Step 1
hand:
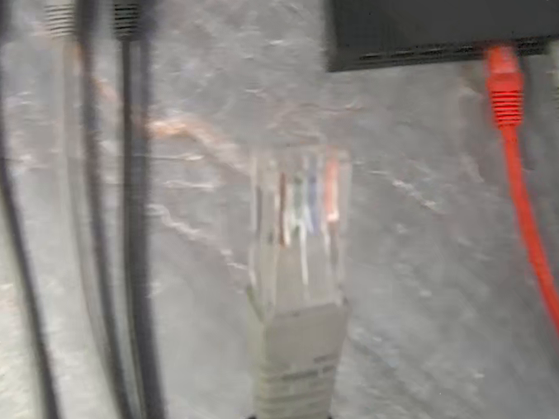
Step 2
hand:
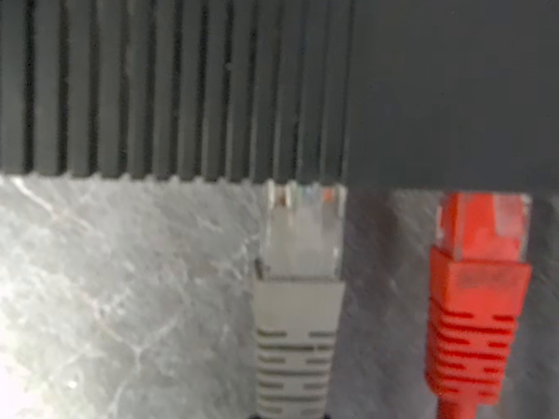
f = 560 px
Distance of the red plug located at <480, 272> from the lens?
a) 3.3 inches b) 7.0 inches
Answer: a
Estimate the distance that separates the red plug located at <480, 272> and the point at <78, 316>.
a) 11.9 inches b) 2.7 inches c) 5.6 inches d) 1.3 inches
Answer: b
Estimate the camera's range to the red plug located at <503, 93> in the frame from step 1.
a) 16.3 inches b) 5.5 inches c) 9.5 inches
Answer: c
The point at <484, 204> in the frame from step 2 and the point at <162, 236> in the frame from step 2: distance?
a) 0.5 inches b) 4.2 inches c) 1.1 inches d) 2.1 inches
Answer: d
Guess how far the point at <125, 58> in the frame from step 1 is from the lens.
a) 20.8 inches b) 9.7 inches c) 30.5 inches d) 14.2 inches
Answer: b
